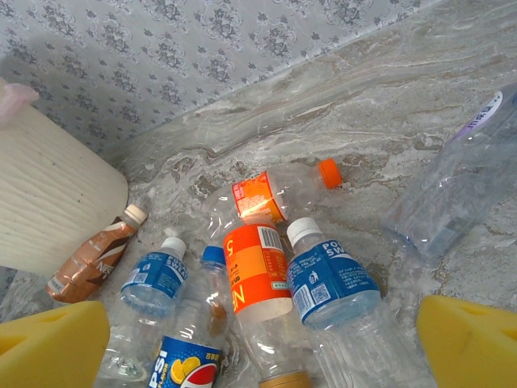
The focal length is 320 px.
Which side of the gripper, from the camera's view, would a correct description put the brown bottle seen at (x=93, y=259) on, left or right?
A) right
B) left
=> B
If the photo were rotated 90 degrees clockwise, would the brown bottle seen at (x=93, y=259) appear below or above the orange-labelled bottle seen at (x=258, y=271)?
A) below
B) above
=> B
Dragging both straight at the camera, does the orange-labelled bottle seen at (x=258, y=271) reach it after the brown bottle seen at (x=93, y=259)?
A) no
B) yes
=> A
